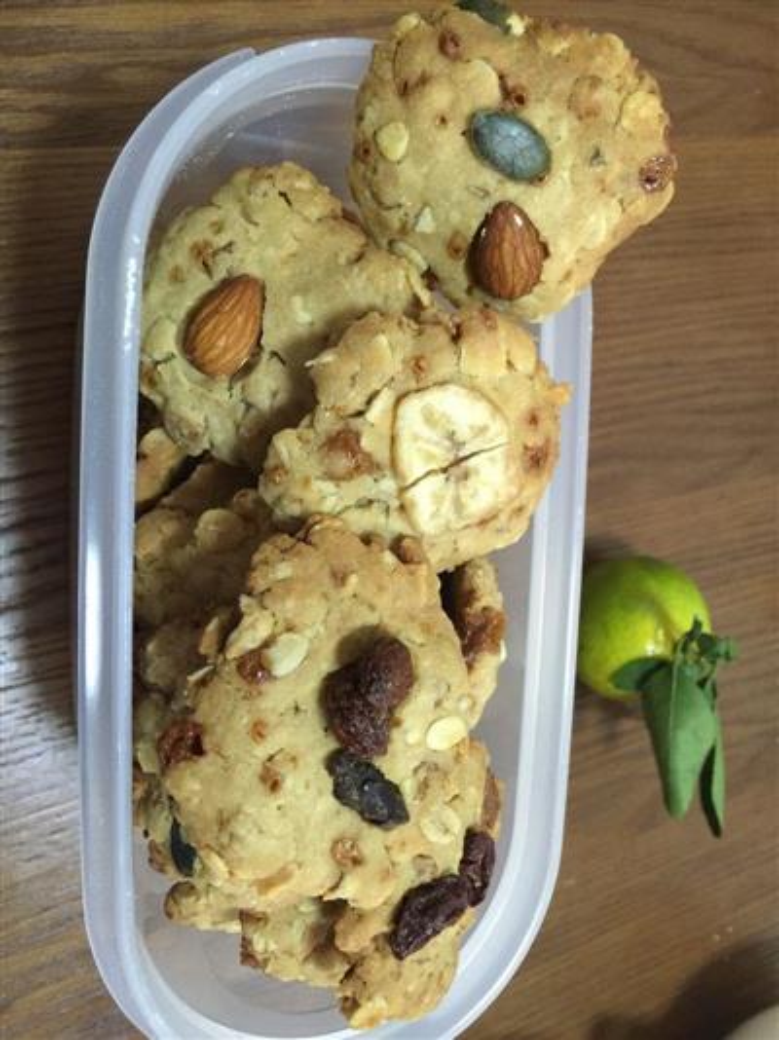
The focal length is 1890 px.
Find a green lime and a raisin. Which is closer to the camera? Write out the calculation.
Green lime: pixel (633, 616), depth ≈ 48.2 cm
Raisin: pixel (369, 696), depth ≈ 37.2 cm
Compare the depths: 37.2 < 48.2
Closer: raisin
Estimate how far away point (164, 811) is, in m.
0.39
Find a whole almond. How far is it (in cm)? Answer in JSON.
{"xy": [226, 326], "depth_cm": 38.9}
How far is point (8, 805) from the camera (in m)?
0.43
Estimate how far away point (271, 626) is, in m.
0.38
